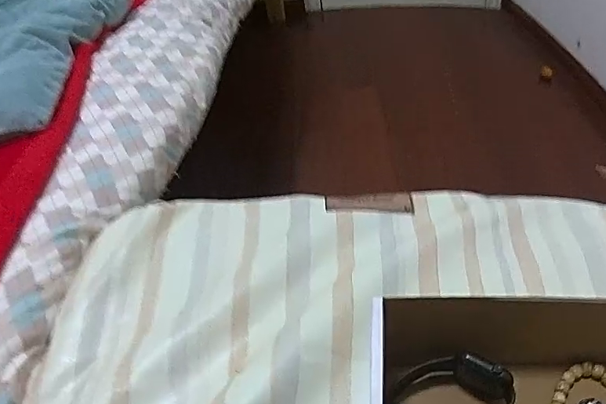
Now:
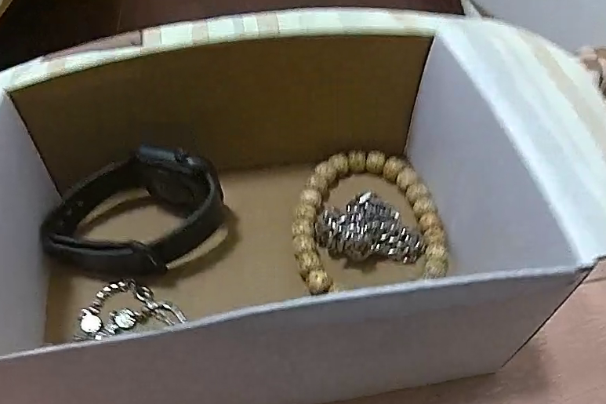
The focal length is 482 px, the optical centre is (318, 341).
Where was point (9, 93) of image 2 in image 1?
[384, 299]
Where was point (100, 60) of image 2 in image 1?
[455, 294]
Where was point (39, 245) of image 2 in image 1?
out of view
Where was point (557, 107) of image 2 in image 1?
out of view
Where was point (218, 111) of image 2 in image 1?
[515, 333]
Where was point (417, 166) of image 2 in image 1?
out of view
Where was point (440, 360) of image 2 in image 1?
out of view
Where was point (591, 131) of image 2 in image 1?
out of view
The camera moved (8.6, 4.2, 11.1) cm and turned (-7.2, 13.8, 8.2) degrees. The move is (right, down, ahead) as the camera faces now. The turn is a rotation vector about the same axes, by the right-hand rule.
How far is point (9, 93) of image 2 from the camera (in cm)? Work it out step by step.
Same point in image 1: (384, 299)
Lens distortion: too large to triangulate
Estimated depth: about 13.9 cm
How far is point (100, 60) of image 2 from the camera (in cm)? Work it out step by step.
Same point in image 1: (455, 294)
Lens distortion: too large to triangulate
Estimated depth: about 14.3 cm
